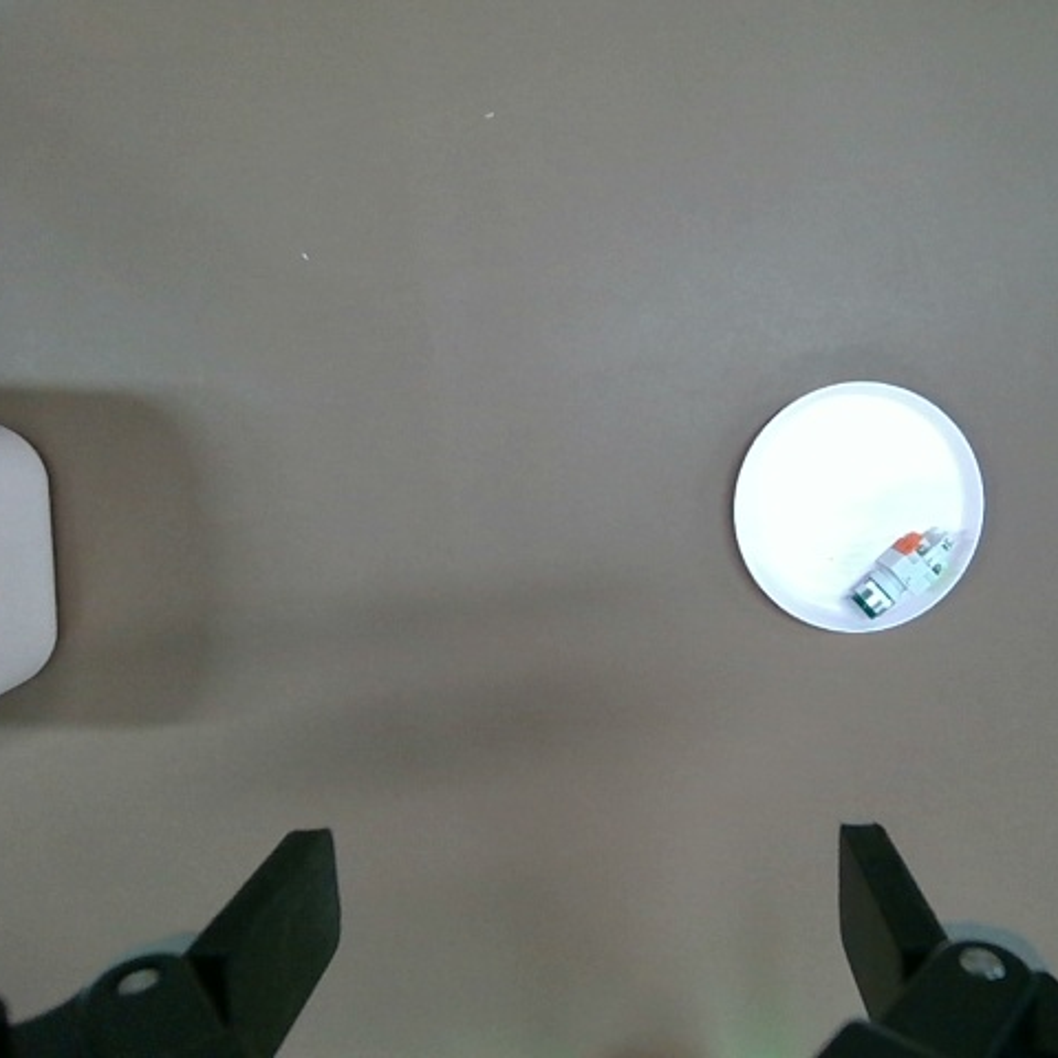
Would the horizontal pixel coordinate of the centre be larger than that of the pink plate @ (856, 510)? -> no
On which side should I place a label so it stays clear of the pink plate @ (856, 510), right or left? -> left
